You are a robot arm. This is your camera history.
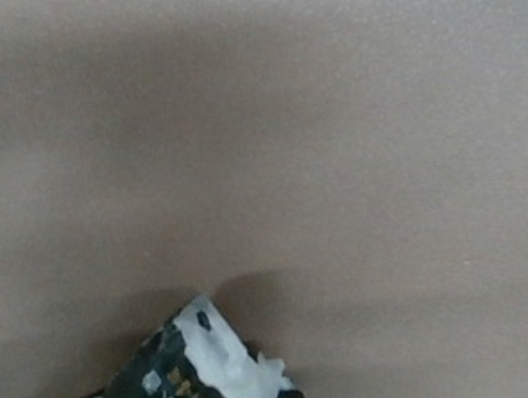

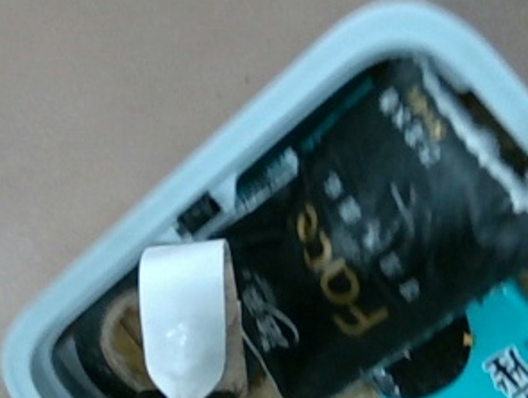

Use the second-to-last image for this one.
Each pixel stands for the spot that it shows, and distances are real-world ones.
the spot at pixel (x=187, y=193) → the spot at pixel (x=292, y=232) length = 25 millimeters.
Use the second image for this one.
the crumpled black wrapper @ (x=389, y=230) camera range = 149 millimeters.
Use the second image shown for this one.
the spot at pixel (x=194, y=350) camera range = 148 millimeters.
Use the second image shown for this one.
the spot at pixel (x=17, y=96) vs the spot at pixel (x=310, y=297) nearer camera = The spot at pixel (x=310, y=297).
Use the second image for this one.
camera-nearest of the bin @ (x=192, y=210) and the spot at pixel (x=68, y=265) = The bin @ (x=192, y=210).
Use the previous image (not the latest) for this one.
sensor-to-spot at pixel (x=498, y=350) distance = 162 millimeters.
